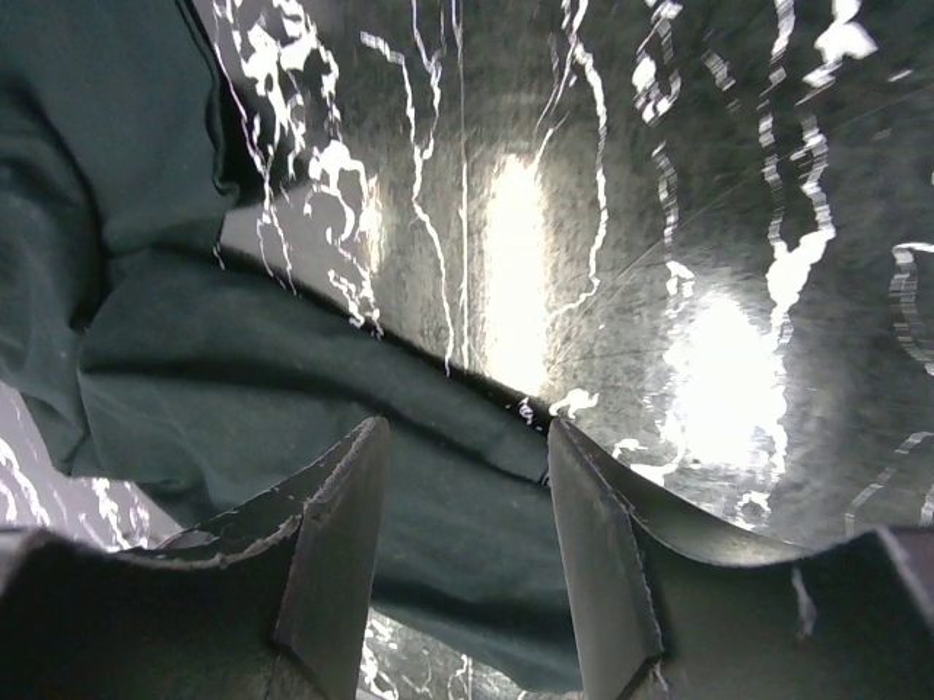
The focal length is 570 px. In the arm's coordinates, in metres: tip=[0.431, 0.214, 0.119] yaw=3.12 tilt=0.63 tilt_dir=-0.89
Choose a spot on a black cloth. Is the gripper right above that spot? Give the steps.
Black cloth: at (170, 372)
Going straight down, the gripper lands at: (576, 312)
Error right in the image ≈ -0.203 m
Error up in the image ≈ -0.046 m
Image right, in the arm's axes = (cos(yaw), sin(yaw)) = (cos(3.12), sin(3.12)) = (-1.000, 0.022)
Image up, in the arm's axes = (-sin(yaw), cos(yaw)) = (-0.022, -1.000)
Move = error right × image right + error up × image up = -0.203 × (-1.000, 0.022) + (-0.046) × (-0.022, -1.000) = (0.204, 0.042) m
New position = tip + move = (0.431, 0.214) + (0.204, 0.042) = (0.635, 0.256) m
Length of the move = √(0.204² + 0.042²) = 0.208 m
Lined up (within 0.02 m)? 0.208 ≥ 0.02, so no
